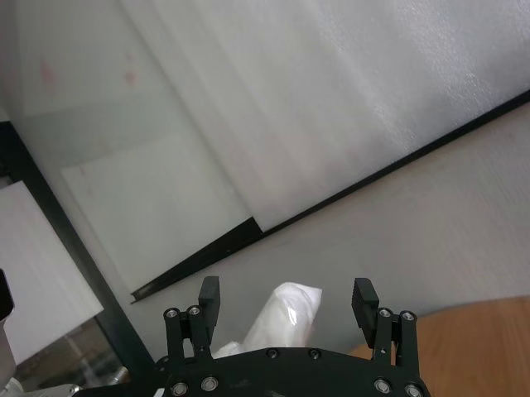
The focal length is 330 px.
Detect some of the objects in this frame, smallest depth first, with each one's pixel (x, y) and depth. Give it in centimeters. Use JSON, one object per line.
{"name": "white foam sheet", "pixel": [300, 102], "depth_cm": 53.1}
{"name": "white foam sheet", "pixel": [51, 298], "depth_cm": 184.3}

